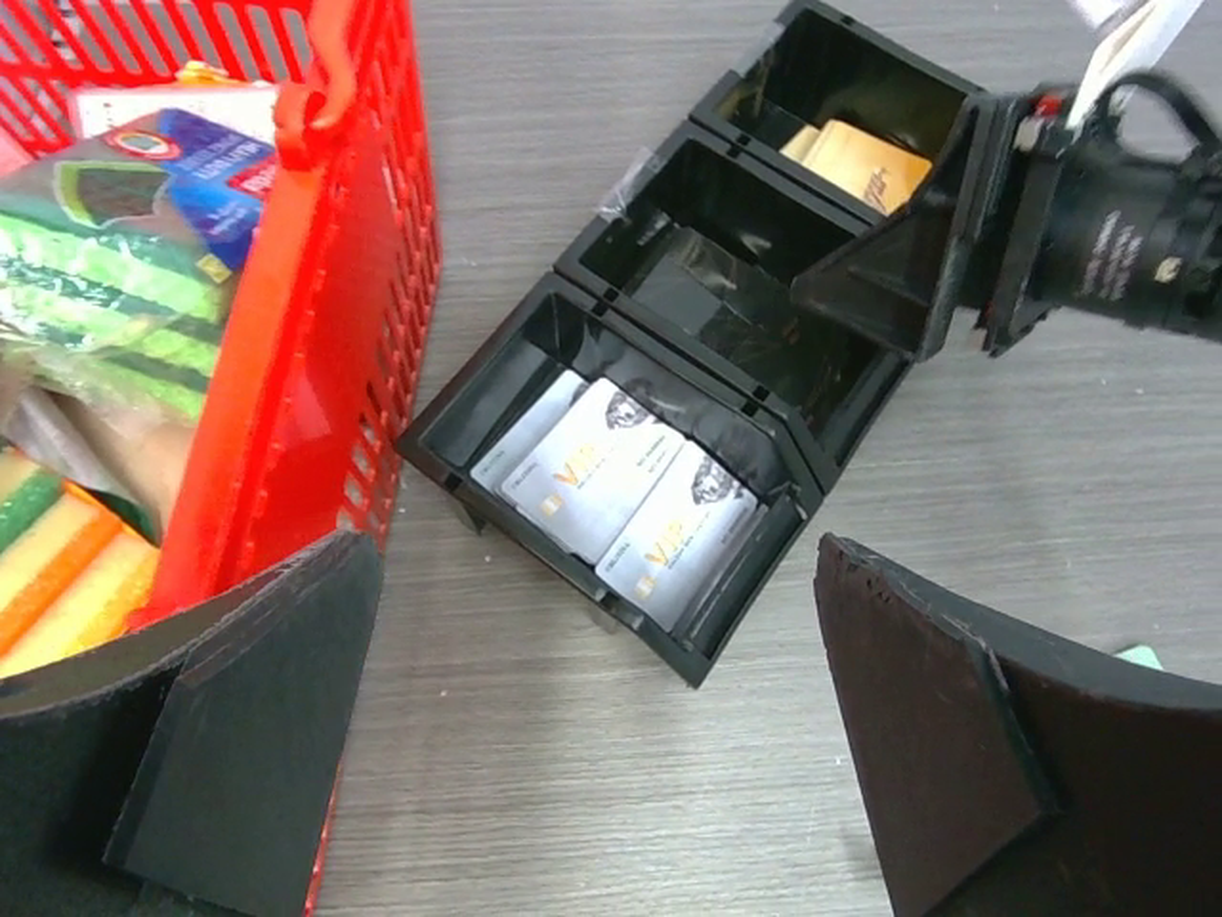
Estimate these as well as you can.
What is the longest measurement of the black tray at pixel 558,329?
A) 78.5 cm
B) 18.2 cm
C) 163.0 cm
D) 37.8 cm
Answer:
B
